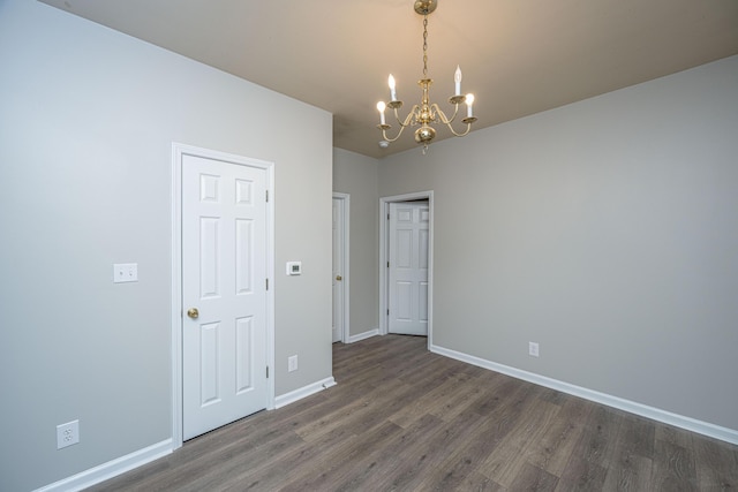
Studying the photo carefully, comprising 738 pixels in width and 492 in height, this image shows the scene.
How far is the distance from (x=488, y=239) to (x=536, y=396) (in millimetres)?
1630

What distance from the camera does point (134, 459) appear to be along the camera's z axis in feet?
6.04

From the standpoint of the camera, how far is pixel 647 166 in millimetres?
2383

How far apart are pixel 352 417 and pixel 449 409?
2.76 feet

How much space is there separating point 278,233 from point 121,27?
1615 millimetres

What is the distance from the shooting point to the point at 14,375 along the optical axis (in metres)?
1.51

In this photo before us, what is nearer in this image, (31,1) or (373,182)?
(31,1)

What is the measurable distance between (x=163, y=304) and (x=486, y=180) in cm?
328

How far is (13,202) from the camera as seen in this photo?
1518mm

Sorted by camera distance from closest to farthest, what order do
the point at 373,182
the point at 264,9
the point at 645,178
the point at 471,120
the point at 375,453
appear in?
1. the point at 471,120
2. the point at 264,9
3. the point at 375,453
4. the point at 645,178
5. the point at 373,182

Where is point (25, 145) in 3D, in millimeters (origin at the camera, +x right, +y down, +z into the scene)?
(-1831, -536, 1545)

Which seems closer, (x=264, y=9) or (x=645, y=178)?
(x=264, y=9)

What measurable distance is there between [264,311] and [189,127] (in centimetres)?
152

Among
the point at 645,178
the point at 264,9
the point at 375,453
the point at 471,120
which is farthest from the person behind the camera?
the point at 645,178

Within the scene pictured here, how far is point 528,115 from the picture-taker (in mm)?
2996

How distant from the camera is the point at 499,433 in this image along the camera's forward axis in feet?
7.19

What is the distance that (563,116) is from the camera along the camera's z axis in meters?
2.79

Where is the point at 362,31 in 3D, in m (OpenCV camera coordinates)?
(-0.04, -1.32, 1.79)

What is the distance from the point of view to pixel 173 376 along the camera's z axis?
6.54 ft

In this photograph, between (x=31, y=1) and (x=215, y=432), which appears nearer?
(x=31, y=1)

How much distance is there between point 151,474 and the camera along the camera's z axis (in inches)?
70.4

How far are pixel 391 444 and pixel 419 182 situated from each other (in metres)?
3.05

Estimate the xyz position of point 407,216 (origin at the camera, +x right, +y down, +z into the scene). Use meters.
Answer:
(0.59, -0.46, 4.45)
